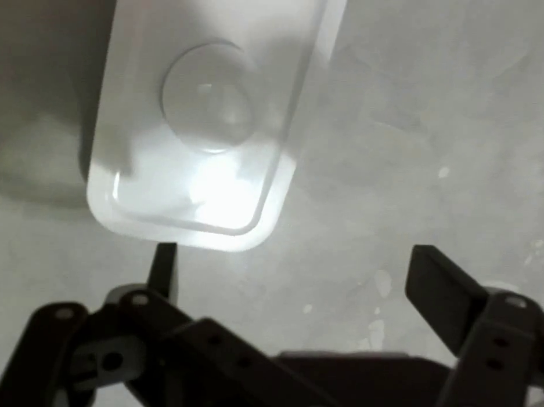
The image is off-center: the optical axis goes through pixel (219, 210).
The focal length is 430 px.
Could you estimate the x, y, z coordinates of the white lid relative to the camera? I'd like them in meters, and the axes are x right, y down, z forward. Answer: (0.000, -0.082, 0.235)
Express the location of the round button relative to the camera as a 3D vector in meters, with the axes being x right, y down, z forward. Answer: (-0.003, -0.069, 0.239)
